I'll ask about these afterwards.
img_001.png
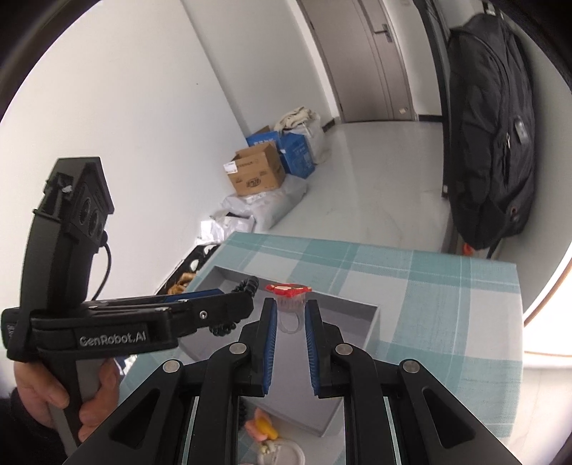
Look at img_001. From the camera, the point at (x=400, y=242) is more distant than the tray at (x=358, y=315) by twenty-four inches.
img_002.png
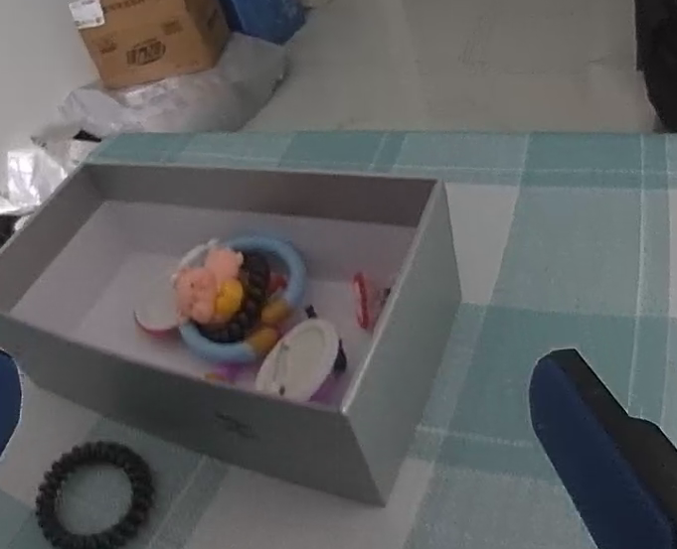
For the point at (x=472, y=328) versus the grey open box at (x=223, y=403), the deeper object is the point at (x=472, y=328).
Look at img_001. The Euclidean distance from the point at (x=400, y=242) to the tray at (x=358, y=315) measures twenty-nine inches.
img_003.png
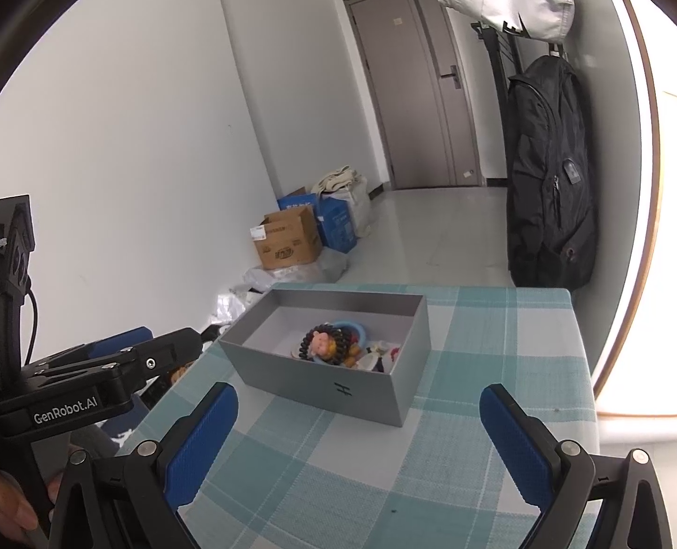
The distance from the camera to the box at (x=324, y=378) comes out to eight inches.
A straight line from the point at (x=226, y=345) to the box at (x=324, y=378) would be four inches long.
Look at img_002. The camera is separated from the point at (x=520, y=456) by eight inches.
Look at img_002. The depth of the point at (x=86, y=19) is forty-two inches.
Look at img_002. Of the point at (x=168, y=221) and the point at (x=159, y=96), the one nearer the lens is the point at (x=168, y=221).
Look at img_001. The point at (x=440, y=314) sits seven inches from the camera.
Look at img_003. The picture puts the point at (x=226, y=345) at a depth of ten inches.
